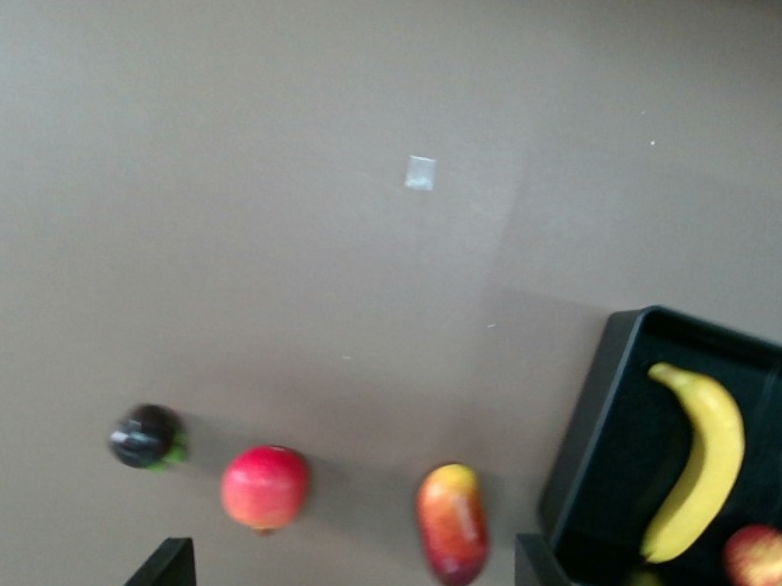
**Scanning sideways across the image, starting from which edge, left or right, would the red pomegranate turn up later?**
right

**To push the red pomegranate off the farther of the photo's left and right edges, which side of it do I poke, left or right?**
left

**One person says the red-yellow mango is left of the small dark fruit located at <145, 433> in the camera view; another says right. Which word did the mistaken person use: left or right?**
left

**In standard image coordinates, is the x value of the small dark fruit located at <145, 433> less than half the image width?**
yes

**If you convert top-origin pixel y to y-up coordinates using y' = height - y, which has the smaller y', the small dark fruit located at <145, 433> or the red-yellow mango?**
the red-yellow mango

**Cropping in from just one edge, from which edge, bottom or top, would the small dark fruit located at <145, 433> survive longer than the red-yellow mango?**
bottom

